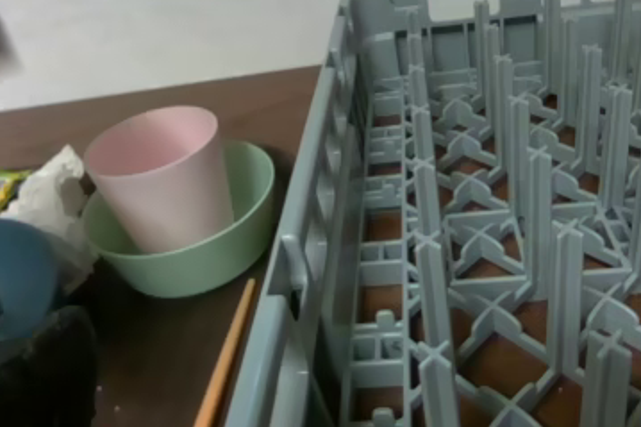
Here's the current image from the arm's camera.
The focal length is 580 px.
Someone directly in front of the camera, looking back at it, wants to face the green bowl at [190, 261]. Should they turn left or right? right
Which side of the frame, left or right, holds the green bowl at [190, 261]? left
